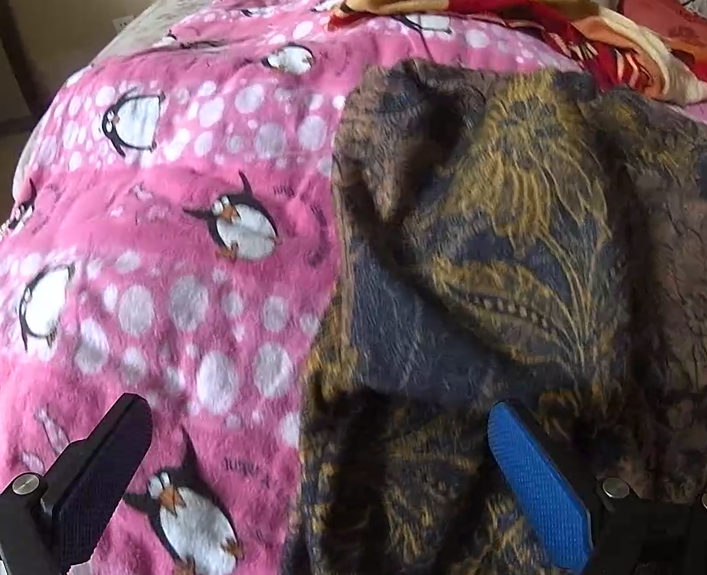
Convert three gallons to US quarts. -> Three US gallons equal 12 quarts.
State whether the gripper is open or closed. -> Open
What's the straight distance from the surface at [336, 491] over to the surface at [62, 230]? No need to be exact. Don't use digits. -> twenty-one centimetres
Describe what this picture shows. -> A gripper with two fingers is held over a bed covered by a pink penguin-print blanket, with a dark blue and gold patterned cloth lying on top and a red and cream fabric at the back.
Work out whether the point located at [523, 269] or the surface at [253, 252] is the more distant one. -> the surface at [253, 252]
From this vantage point, how far off is the pink penguin blanket located at [168, 282]? No need to be exact. Don't use digits. -> seventeen centimetres
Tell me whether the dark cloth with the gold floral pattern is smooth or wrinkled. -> Wrinkled
